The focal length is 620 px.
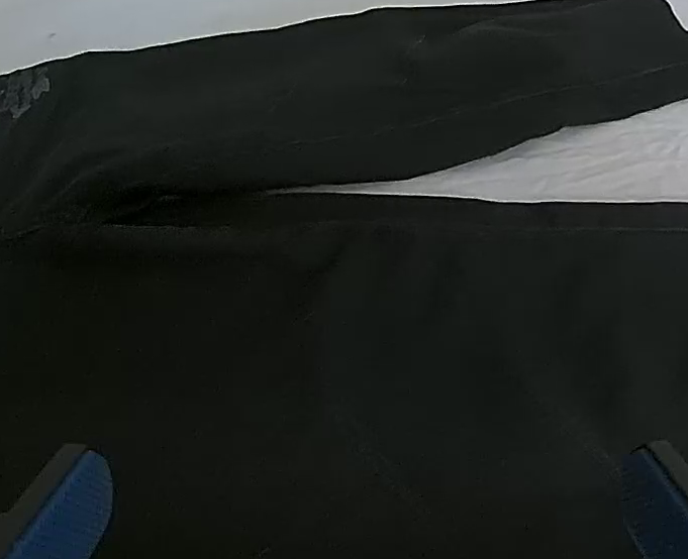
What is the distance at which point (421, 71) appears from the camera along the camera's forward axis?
0.393 m

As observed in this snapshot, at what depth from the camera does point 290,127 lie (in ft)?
1.162

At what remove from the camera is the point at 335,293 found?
270mm

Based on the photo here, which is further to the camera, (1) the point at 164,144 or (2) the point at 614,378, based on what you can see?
(1) the point at 164,144

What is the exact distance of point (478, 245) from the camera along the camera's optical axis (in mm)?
284

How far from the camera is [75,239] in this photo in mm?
293

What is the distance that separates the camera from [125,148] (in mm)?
332

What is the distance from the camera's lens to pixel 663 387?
227 mm

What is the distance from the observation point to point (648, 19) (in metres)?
0.436

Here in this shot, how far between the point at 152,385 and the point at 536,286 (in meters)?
0.170

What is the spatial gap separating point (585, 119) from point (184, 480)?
302 millimetres

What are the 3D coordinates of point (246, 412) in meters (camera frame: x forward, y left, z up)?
(0.231, 0.038, -0.051)

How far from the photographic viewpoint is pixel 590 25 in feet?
1.402

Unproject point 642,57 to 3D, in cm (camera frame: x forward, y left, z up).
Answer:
(39.5, -21.8, 16.2)

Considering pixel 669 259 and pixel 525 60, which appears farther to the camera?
pixel 525 60

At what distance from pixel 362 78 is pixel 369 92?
20mm

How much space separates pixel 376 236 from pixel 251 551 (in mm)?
156

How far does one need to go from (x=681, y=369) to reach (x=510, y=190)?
13.1 cm

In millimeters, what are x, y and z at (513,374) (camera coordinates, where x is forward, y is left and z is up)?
(238, -67, -38)

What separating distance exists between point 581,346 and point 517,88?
19.6 cm

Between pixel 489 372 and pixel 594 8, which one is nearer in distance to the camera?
pixel 489 372
